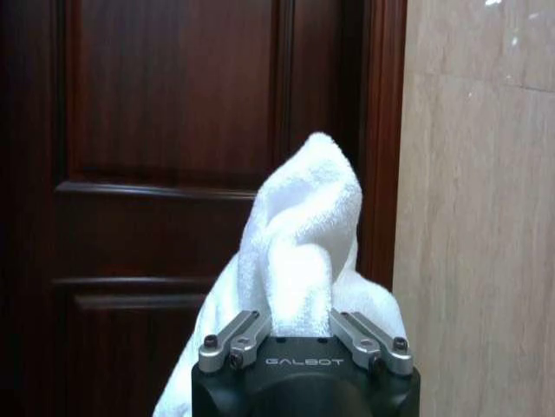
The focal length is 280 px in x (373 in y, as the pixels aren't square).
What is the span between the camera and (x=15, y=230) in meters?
0.48

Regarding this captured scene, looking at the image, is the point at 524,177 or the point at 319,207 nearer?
the point at 319,207

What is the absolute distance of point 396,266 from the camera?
1.791 feet

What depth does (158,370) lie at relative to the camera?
0.55 m

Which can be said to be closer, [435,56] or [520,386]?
[435,56]

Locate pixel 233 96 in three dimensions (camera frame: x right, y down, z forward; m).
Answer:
(-0.101, -0.169, 0.556)

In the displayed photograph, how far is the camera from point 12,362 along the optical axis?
0.49 meters

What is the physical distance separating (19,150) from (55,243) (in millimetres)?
132

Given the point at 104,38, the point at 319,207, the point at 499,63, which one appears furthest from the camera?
the point at 499,63

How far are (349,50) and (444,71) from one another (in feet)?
0.62

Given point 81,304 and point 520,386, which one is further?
point 520,386

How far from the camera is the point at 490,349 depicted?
600 mm

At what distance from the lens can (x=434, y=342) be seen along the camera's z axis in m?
0.57

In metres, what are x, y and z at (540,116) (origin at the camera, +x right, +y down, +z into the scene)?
(0.550, -0.150, 0.606)

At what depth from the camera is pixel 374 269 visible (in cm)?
51.4

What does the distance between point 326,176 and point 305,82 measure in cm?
43.7

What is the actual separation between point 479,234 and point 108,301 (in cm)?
74.5

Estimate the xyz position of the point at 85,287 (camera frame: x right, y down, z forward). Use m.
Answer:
(-0.370, 0.108, 0.513)

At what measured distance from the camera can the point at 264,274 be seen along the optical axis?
17.1cm

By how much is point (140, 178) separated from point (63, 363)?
293mm

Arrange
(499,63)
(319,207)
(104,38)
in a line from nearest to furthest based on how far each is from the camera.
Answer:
1. (319,207)
2. (104,38)
3. (499,63)

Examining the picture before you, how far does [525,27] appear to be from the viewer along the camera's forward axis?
1.931 ft

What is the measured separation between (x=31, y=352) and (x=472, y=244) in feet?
2.82
